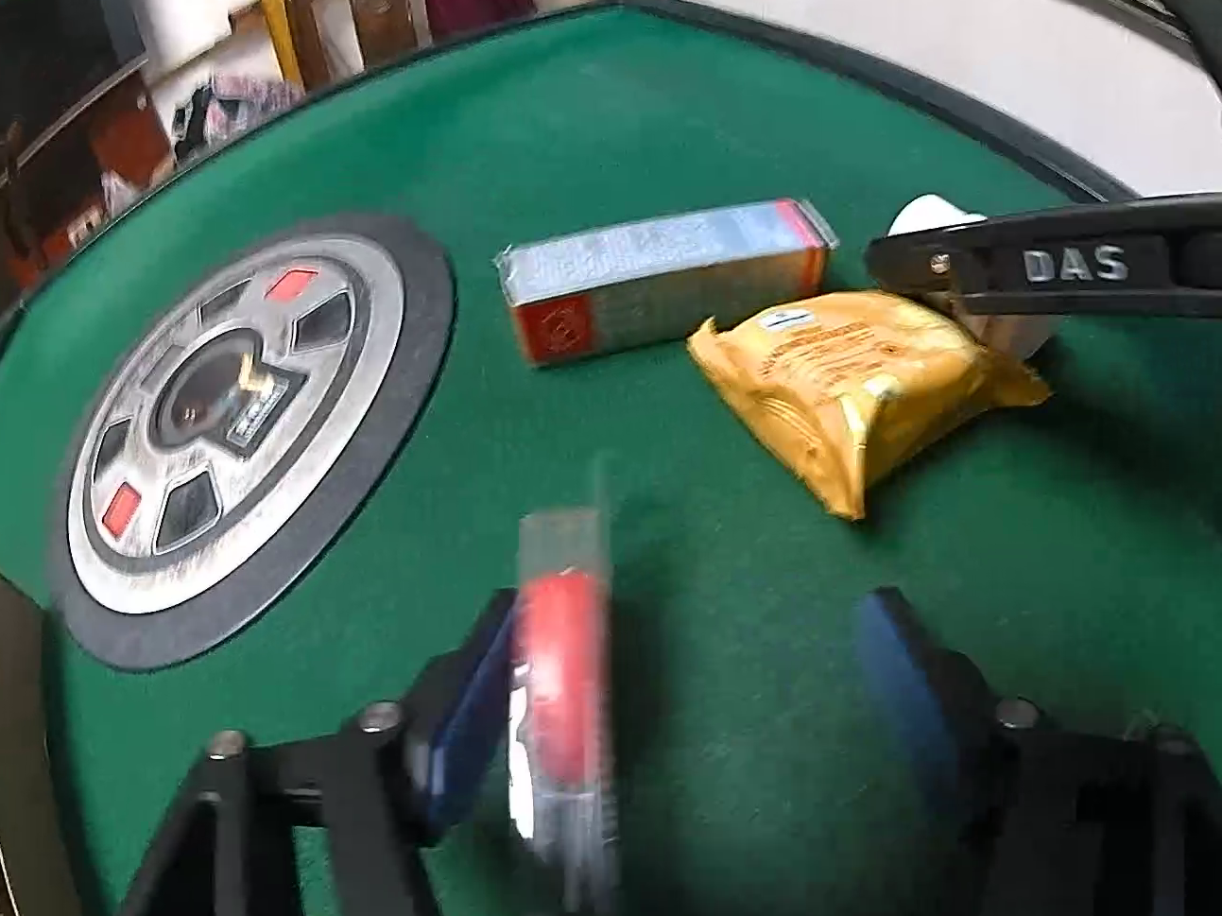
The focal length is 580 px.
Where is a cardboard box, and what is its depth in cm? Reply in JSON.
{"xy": [634, 284], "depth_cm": 14.8}
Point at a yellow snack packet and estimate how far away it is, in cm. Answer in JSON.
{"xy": [850, 382], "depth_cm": 12.2}
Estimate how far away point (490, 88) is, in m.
0.33
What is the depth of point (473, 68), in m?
0.37
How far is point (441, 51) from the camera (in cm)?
42.1
